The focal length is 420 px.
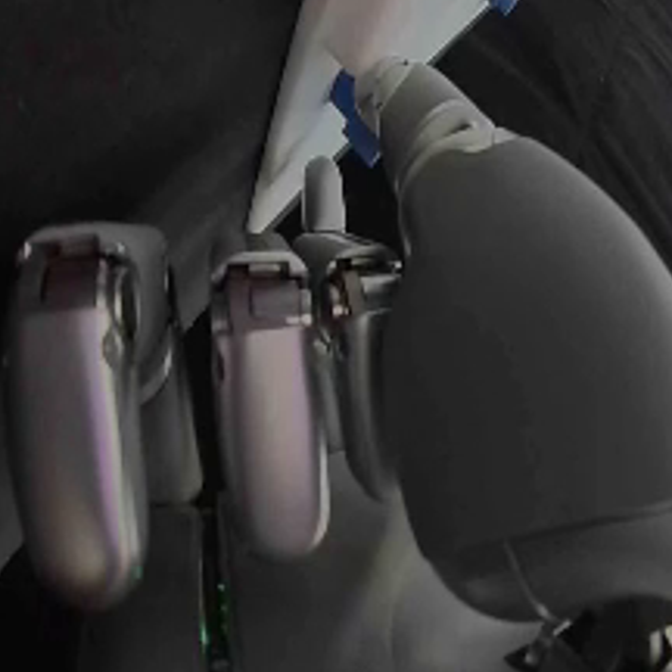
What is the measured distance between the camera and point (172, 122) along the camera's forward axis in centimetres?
8.5

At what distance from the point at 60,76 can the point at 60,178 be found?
0.066 feet

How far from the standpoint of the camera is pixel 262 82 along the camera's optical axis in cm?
10.7

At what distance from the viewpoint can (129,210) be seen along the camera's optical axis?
0.311 feet

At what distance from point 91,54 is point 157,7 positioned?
12 millimetres

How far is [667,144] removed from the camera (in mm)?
1105

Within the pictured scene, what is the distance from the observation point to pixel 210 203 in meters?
0.14

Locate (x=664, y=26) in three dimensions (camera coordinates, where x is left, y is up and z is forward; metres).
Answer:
(-1.639, 1.180, 1.399)

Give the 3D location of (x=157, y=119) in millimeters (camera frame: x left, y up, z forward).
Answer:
(38, 33, 79)

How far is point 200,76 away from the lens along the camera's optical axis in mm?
81

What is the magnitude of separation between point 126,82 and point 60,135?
1.3 centimetres

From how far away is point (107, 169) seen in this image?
0.08 m

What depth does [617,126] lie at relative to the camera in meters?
0.99

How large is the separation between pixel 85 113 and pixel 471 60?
3.081 ft

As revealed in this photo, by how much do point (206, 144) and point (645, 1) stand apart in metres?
2.35

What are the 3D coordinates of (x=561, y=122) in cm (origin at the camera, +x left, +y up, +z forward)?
(-56.9, 41.8, 89.3)

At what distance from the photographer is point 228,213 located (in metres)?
0.16
